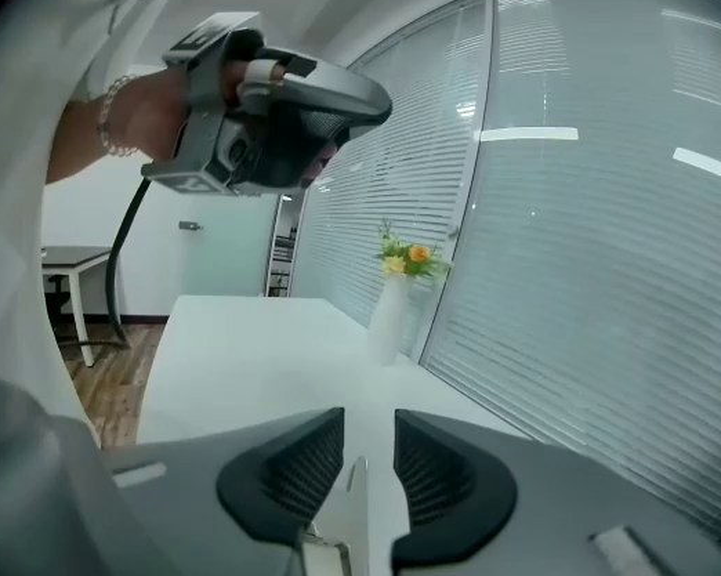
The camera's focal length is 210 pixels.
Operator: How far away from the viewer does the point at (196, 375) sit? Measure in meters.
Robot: It's roughly 0.303 meters from the lens.
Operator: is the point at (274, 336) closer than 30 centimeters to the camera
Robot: No.
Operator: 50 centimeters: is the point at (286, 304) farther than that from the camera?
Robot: Yes.
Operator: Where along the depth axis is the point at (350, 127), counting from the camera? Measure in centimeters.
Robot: It's roughly 15.5 centimeters from the lens.
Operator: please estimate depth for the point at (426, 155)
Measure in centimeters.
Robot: Roughly 61.8 centimeters.
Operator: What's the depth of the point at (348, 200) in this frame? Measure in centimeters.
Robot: 94.6 centimeters.
